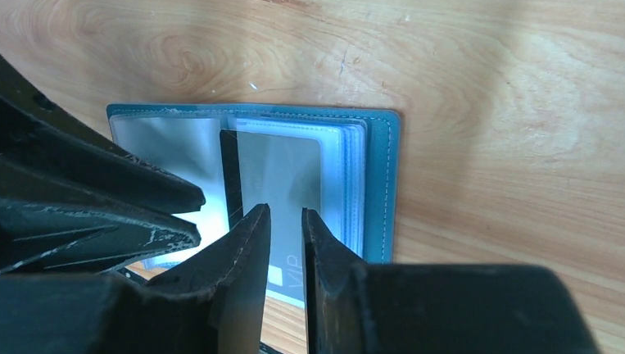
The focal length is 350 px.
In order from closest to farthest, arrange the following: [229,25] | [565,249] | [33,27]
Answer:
[565,249], [229,25], [33,27]

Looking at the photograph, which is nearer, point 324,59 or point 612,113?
point 612,113

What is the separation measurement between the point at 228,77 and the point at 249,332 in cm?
12.1

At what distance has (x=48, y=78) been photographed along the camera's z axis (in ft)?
0.765

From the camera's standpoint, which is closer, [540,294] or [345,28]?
[540,294]

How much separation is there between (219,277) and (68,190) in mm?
91

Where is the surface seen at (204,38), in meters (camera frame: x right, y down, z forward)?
(-0.054, -0.069, 0.170)

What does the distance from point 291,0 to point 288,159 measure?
67 millimetres

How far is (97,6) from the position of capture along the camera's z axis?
0.634 ft

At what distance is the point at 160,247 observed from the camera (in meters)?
0.156

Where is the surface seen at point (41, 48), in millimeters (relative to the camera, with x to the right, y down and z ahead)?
(-184, -87, 227)

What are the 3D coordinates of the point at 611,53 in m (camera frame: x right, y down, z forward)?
(0.092, -0.038, 0.110)

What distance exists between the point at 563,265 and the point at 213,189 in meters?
0.155

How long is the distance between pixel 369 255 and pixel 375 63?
0.084 meters

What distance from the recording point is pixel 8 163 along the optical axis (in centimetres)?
11.7

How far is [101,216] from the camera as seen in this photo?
0.435ft

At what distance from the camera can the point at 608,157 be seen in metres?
0.119

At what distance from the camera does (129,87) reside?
20.3 centimetres

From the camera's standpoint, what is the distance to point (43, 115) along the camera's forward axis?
13.5cm

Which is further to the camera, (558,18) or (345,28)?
(345,28)

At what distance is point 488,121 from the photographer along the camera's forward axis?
130 mm

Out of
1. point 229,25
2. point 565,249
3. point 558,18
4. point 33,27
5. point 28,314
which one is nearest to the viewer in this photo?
point 28,314

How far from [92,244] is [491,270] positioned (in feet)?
0.520
